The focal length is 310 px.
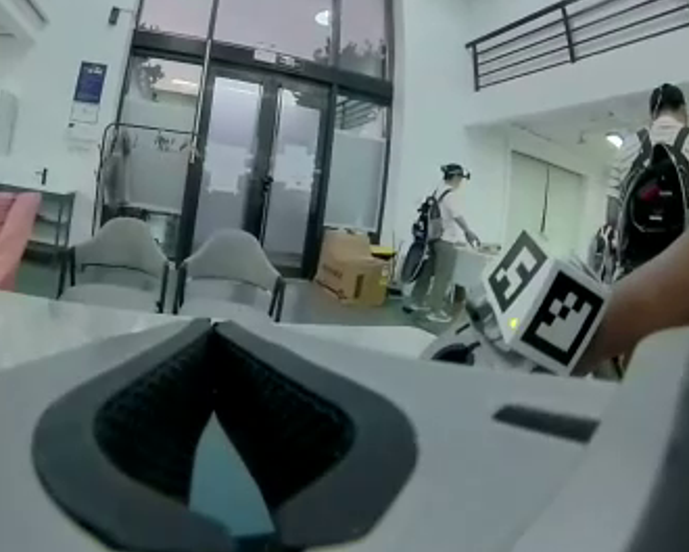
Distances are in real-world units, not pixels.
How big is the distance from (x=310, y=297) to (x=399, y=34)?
12.541ft

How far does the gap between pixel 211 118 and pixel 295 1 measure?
82.36 inches

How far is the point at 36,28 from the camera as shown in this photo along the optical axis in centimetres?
140.9

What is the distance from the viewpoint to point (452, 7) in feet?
13.576

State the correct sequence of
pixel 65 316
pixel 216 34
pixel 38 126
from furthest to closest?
pixel 216 34 → pixel 38 126 → pixel 65 316

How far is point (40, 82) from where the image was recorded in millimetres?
1691

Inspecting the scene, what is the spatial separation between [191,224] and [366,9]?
4031 millimetres

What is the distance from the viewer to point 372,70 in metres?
4.031

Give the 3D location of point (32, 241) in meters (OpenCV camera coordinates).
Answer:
(-2.930, -0.104, 2.089)

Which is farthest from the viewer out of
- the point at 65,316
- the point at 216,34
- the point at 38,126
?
the point at 216,34

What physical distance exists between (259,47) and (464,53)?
10.919 ft

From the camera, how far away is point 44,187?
203.9 cm

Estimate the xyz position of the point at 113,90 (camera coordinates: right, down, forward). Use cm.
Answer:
(-219.7, -176.2, 214.9)

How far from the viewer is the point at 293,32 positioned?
10.752ft

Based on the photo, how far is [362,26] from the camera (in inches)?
149.13

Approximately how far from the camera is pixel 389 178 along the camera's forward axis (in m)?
4.400

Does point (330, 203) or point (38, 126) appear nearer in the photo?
point (38, 126)

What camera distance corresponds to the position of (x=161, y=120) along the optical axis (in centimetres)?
273.0

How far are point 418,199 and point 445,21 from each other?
9.267 feet

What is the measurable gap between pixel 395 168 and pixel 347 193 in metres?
0.734

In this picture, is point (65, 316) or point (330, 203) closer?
point (65, 316)

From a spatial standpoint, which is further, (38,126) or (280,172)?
(280,172)

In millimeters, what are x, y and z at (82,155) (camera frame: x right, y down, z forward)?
(-2499, -1052, 2186)
